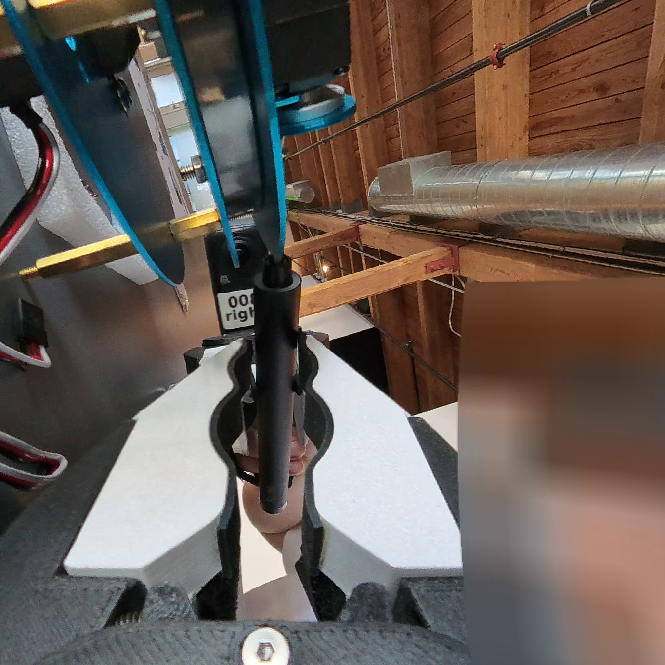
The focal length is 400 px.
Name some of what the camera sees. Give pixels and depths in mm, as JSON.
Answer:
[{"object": "black electric screwdriver", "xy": [273, 390], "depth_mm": 142}, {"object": "silver duct", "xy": [573, 190], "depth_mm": 2026}, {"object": "blue plate assembly", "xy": [231, 120], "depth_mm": 66}]

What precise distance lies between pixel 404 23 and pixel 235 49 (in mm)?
4602

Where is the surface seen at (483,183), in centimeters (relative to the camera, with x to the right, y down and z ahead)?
(85.3, -84.7, 263.2)

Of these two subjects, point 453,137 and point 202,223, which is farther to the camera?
point 453,137

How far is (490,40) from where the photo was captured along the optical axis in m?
2.912

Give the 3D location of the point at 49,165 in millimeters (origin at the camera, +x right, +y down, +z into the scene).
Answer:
(-69, -40, 93)

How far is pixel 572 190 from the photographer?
202.5 cm

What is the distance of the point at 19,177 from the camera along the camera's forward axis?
0.439ft

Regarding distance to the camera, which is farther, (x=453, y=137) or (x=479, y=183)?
(x=453, y=137)

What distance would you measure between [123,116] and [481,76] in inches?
135.86

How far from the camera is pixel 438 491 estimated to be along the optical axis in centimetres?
7.7

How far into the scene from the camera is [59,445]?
10.2 centimetres

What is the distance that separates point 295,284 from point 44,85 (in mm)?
81

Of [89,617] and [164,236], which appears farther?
[164,236]

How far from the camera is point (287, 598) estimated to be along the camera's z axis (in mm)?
299

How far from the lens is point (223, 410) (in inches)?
3.71

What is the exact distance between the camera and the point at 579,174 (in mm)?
2017

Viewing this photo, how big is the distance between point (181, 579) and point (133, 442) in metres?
0.033
